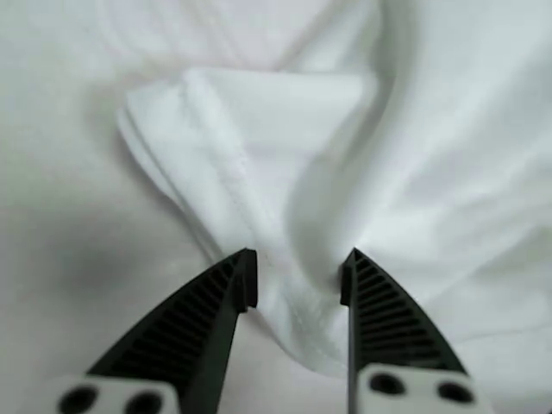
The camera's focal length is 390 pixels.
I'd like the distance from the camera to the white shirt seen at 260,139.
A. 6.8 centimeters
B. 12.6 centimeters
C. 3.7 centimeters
B
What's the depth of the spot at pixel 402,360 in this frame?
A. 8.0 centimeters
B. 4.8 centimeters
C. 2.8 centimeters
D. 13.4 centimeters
A
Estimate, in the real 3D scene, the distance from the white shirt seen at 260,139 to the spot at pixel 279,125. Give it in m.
0.007 meters
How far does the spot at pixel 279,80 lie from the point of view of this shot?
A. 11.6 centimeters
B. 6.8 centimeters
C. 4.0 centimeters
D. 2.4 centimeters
A
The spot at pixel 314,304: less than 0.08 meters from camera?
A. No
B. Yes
A
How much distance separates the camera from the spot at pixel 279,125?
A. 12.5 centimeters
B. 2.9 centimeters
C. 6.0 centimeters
A
